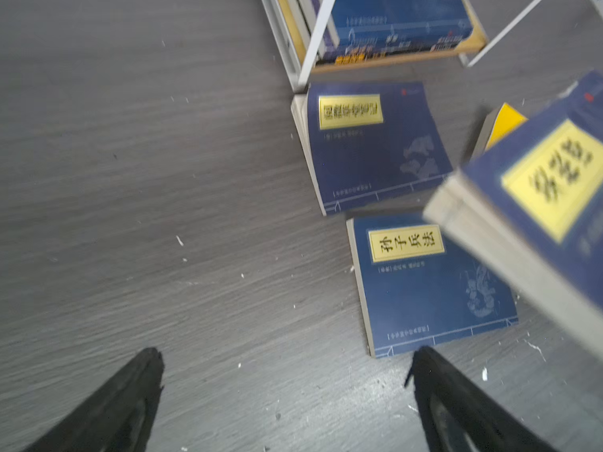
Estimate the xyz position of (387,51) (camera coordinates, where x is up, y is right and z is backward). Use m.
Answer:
(0.188, 0.098, -0.305)

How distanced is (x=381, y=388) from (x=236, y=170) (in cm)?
25.0

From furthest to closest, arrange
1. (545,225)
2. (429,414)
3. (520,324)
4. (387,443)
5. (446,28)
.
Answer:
(520,324), (446,28), (387,443), (545,225), (429,414)

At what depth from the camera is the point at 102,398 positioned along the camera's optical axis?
70mm

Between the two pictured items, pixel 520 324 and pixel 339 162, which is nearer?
pixel 339 162

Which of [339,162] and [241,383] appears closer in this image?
[241,383]

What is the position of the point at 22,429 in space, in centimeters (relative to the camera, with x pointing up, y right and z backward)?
(-14.0, -20.6, -19.2)

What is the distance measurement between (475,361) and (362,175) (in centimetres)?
22.5

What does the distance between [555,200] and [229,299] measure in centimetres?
23.1

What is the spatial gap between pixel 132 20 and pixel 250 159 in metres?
0.20

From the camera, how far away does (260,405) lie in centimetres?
23.8

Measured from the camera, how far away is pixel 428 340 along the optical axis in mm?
289

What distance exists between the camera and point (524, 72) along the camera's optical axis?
0.45 metres

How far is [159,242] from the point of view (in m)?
0.24

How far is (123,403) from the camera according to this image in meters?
0.08

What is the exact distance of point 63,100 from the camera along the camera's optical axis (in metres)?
0.24

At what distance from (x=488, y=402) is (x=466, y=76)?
0.47 m

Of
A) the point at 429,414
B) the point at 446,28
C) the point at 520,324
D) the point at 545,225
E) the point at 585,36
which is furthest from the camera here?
the point at 585,36

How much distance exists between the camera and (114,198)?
0.24 meters

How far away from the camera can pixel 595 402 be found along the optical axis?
1.102 feet

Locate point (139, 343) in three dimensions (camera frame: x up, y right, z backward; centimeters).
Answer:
(-9.3, -13.8, -22.3)

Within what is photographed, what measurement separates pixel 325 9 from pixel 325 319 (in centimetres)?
26.2
